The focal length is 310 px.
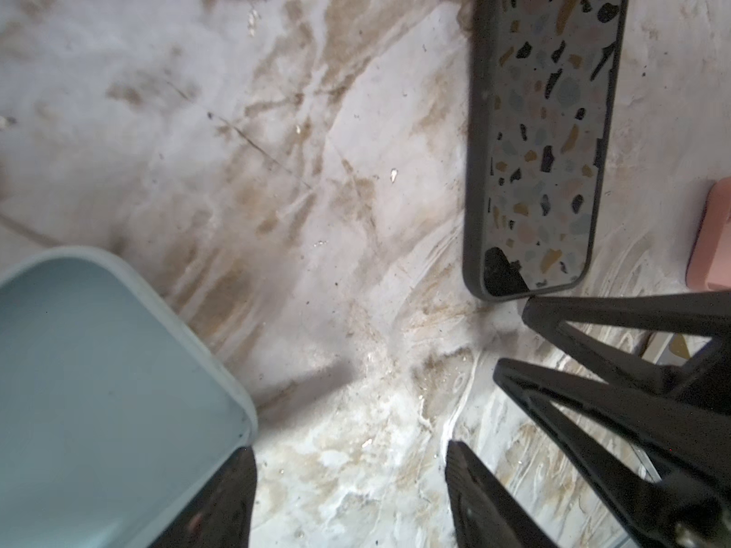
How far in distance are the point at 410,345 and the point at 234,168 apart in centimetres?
8.9

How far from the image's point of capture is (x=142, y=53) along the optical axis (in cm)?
7.8

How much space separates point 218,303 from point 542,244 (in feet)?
0.449

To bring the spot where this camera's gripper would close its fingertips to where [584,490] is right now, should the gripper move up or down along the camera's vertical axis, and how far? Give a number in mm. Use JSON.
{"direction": "down", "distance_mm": 84}

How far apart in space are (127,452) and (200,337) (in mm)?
37

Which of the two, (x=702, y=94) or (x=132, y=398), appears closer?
(x=132, y=398)

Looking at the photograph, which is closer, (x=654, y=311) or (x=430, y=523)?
(x=654, y=311)

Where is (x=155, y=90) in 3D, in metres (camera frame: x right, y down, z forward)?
(-0.055, -0.044, 0.080)

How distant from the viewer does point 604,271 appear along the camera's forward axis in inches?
7.25

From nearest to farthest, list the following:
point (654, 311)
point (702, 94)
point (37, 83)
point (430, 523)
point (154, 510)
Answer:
point (37, 83) → point (154, 510) → point (654, 311) → point (430, 523) → point (702, 94)

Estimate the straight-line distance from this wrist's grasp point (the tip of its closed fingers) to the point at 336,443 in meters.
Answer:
0.029

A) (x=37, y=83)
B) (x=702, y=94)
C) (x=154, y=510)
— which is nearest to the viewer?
(x=37, y=83)

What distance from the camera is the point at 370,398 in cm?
12.3

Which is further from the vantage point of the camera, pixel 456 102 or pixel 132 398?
pixel 456 102

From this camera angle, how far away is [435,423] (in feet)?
0.461

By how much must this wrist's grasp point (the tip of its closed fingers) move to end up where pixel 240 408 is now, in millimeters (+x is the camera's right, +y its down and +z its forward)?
(-36, -13, 7)

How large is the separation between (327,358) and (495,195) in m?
0.089

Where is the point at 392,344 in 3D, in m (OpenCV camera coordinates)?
(0.010, 0.027, 0.124)

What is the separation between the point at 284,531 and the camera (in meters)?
0.113

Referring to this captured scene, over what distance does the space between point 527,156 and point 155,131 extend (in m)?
0.131

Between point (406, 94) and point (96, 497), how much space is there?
0.507 ft

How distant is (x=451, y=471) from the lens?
0.289ft

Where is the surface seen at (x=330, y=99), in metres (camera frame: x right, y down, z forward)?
(-0.012, -0.052, 0.101)

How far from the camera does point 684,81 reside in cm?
19.2

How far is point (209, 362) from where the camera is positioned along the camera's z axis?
0.092m

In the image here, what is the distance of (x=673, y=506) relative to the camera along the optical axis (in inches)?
4.06

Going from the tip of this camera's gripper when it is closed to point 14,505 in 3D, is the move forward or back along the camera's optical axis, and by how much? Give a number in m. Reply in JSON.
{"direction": "back", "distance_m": 0.017}
